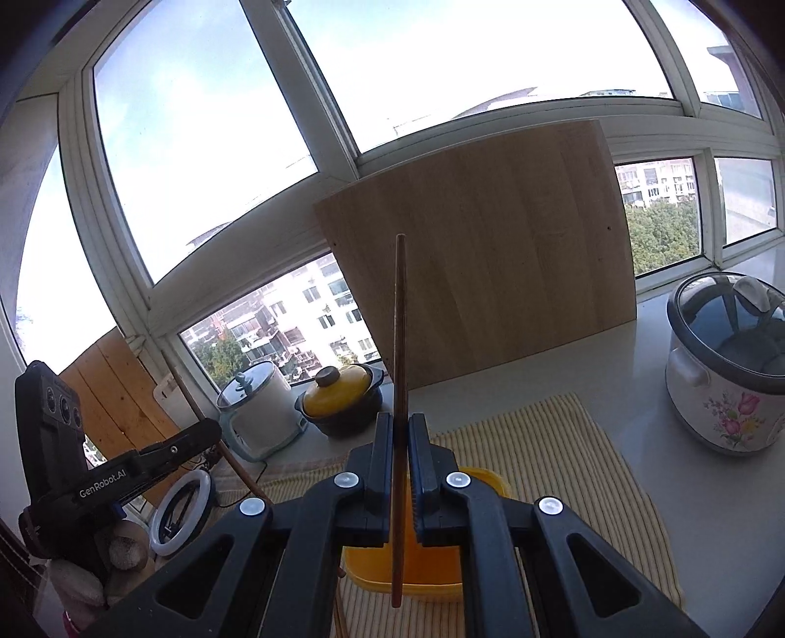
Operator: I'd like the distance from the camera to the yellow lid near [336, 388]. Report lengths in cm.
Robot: 55.4 cm
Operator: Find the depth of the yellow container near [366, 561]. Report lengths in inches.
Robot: 8.4 in
